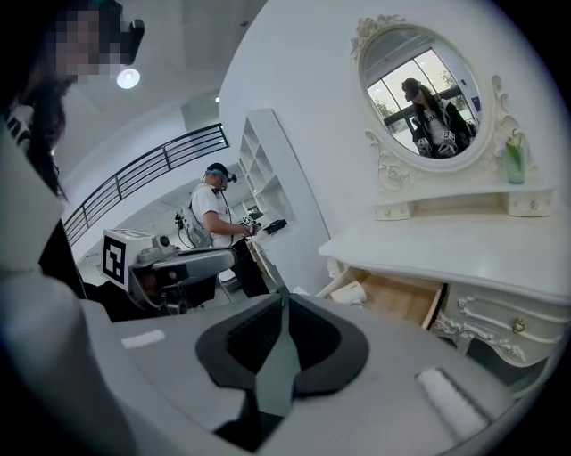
Comparing the hair dryer at <349, 291> and the spot at <282, 182>, the smaller distance from the camera belongs to the hair dryer at <349, 291>.
From where the picture was taken, the spot at <227, 113> is about 1929 mm away.
From the lens, the spot at <373, 150> is about 516 mm away.
Looking at the spot at <302, 217> and the spot at <161, 217>, the camera sits closer to the spot at <302, 217>.
The camera sees the spot at <351, 256> at a depth of 443 mm.
Seen from the camera, the spot at <335, 129> lies at a depth of 639 mm.
The real-world distance between the hair dryer at <349, 291> and the spot at <351, 256> is approximately 128 mm.
